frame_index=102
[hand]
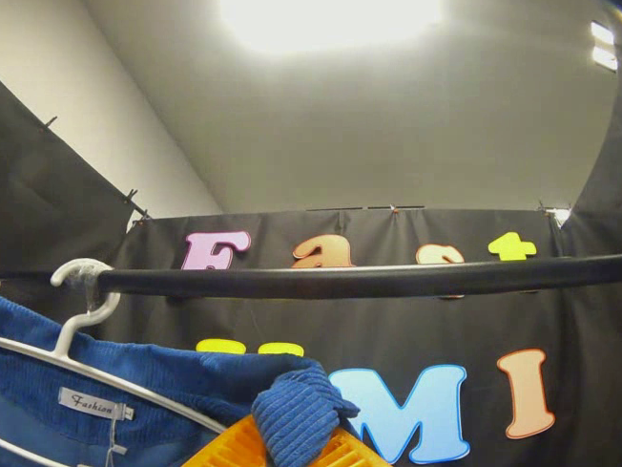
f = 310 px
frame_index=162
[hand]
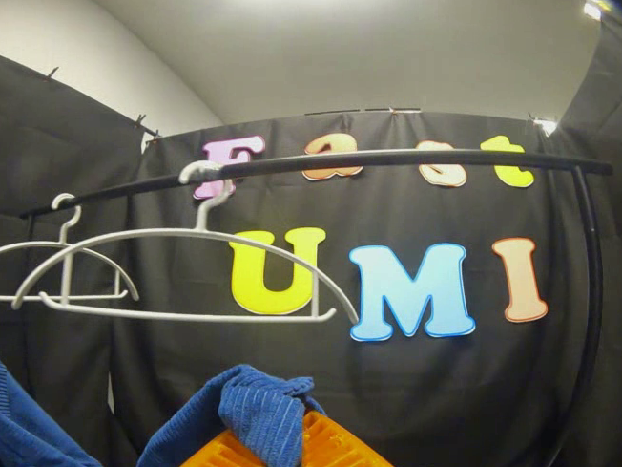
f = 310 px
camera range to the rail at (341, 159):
0.31 m.
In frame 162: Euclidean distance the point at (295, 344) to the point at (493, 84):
2.76 m.
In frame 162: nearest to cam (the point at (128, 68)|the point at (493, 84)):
The point at (128, 68).
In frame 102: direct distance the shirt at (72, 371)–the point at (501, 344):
0.95 m.
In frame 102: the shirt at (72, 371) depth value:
0.15 m.
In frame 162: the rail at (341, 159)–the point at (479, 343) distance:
0.78 m.
